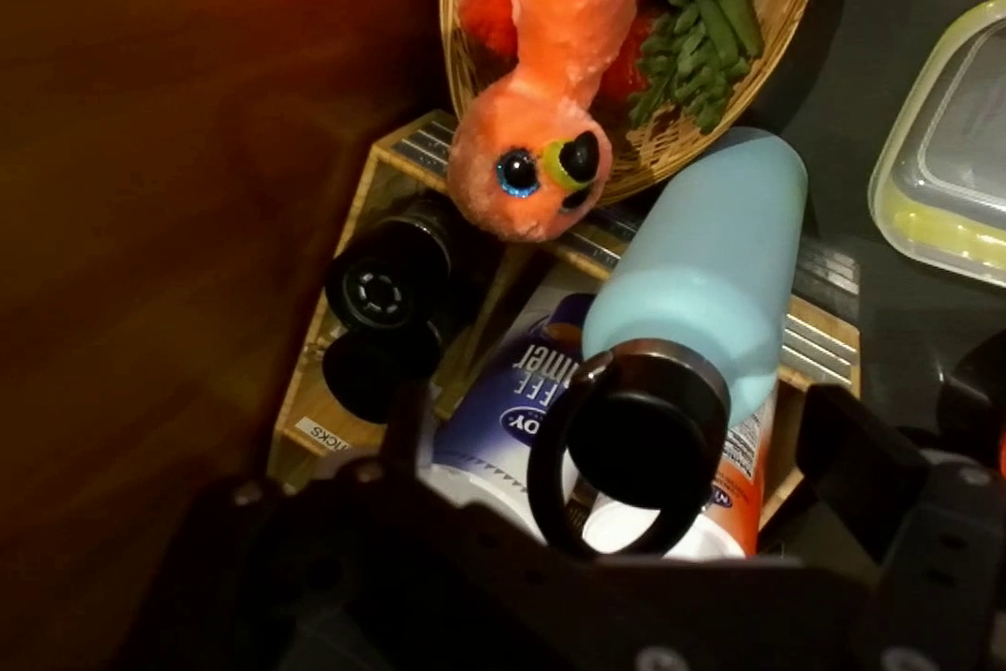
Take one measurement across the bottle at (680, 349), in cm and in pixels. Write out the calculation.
Real size ≈ 7.0 cm
Opposite edges: (596, 299), (764, 399)
Size in the image = √((764 - 596)² + (399 - 299)²) = 196 px
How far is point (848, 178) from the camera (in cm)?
38.7
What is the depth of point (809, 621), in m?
0.086
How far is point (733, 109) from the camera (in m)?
0.341
